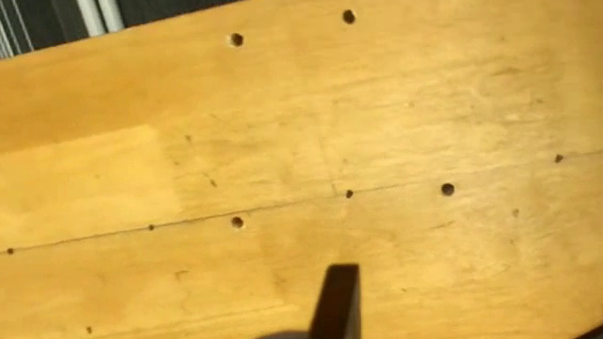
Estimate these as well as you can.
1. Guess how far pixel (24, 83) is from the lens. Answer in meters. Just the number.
0.551
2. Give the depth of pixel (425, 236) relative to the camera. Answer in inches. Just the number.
19.0
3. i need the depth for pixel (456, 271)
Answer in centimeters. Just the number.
48.2
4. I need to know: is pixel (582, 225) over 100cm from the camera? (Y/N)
N.
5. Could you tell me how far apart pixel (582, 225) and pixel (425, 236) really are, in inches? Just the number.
4.3
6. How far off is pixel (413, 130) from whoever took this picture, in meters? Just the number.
0.465
